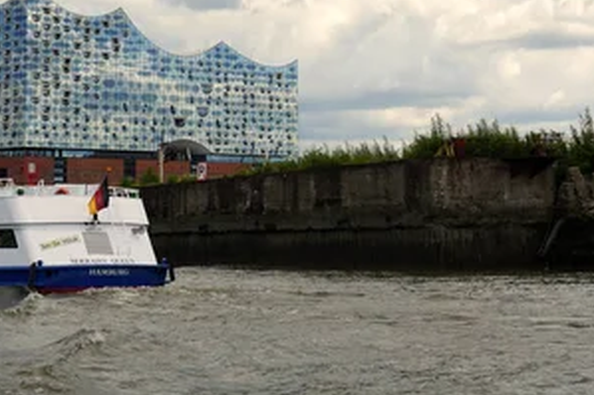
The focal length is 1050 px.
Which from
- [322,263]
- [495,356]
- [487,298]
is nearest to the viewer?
[495,356]

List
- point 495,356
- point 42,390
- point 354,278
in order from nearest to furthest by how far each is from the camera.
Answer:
1. point 42,390
2. point 495,356
3. point 354,278

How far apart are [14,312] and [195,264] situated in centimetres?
3432

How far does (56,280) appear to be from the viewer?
27.6 m

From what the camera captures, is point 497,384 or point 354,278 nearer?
point 497,384

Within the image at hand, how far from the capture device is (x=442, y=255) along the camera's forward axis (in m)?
40.7

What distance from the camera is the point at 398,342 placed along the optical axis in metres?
17.6

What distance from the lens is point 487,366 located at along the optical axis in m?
14.7

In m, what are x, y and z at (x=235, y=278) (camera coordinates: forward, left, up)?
(38.55, 2.25, -2.95)

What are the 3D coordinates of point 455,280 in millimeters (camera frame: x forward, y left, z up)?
(33095, -4903, -2561)

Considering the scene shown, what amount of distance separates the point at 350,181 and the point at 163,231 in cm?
2117

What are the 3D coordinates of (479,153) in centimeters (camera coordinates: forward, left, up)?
(4739, -815, 197)

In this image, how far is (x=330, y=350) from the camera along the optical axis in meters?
16.8

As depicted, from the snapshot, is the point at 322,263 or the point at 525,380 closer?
the point at 525,380

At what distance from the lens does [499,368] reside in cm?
1454

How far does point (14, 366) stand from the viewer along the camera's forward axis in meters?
15.4

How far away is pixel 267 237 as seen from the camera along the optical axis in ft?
169

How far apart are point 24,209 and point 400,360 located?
598 inches

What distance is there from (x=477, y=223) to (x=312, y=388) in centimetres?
2827

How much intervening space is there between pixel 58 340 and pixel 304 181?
102 feet

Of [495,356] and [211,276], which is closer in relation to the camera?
[495,356]

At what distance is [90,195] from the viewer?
29085 millimetres

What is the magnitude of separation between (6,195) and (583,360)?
58.7 feet
